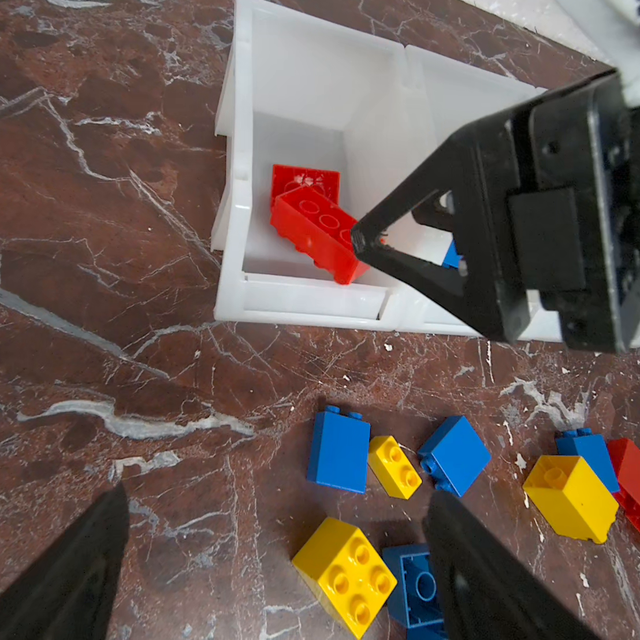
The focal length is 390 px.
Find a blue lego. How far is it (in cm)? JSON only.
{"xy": [341, 434], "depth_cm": 23.5}
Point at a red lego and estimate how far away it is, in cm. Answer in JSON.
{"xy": [310, 222], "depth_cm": 24.4}
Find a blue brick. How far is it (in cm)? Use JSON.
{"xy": [580, 443], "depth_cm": 29.1}
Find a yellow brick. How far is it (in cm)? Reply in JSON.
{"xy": [337, 561], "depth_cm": 19.1}
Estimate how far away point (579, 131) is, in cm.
9.4
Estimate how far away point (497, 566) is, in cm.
6.8
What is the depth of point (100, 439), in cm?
20.9
